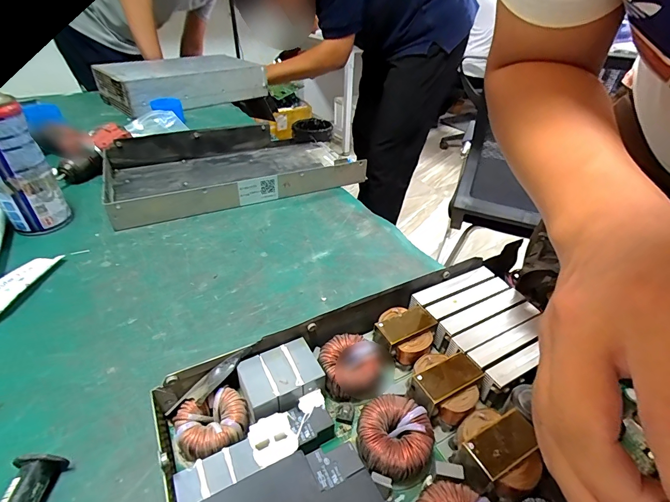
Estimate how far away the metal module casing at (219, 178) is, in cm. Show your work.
Edges: (104, 210), (363, 161)
Physical span ≈ 44.6 cm
Span in the image = √((363 − 104)² + (210 − 161)²) = 264 px
Focal length ≈ 360 px
Distance from the camera = focal length × physical span / span in the image = 360 × 44.6 / 264 = 60.8 cm
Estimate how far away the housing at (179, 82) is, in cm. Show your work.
Edges: (98, 91), (265, 77)
Physical span ≈ 45.3 cm
Span in the image = √((265 − 98)² + (91 − 77)²) = 168 px
Distance from the camera = focal length × physical span / span in the image = 360 × 45.3 / 168 = 97.1 cm
